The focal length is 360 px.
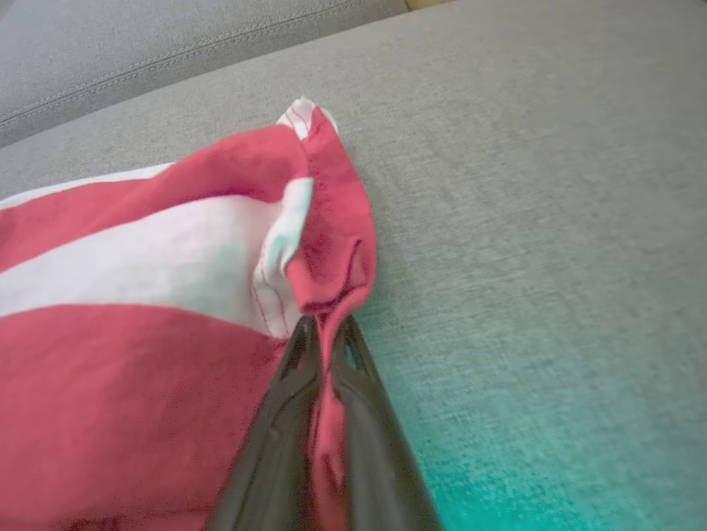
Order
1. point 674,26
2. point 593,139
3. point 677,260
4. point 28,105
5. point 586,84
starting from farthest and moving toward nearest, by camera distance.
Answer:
point 28,105 → point 674,26 → point 586,84 → point 593,139 → point 677,260

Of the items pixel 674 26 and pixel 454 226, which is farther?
pixel 674 26

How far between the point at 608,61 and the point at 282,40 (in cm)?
29.0

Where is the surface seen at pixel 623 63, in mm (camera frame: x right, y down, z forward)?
(113, -84, 164)

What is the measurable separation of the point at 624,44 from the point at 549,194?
111 millimetres

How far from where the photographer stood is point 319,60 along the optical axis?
21.0 centimetres

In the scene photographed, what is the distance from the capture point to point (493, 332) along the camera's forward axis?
9.5 cm

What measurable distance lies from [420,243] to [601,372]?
5.7 cm

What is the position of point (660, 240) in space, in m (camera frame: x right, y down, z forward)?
(0.087, -0.007, 0.109)

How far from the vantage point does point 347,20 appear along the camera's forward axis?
0.370 meters

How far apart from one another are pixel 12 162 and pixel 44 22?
1.087 feet

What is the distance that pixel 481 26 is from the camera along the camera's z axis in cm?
21.0

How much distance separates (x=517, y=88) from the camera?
0.162 m

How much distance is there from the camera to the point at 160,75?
350 mm

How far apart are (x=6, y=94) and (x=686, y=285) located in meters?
0.539

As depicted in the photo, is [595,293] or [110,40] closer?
[595,293]

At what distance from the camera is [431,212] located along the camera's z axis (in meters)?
0.124

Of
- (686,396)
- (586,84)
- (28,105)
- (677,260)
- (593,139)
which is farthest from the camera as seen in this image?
(28,105)

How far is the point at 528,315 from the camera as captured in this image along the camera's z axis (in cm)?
9.7

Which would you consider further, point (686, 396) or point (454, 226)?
point (454, 226)

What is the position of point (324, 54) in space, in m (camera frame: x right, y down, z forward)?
(-0.017, -0.120, 0.215)

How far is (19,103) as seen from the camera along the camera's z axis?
343mm

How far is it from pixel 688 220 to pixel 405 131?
9.6cm
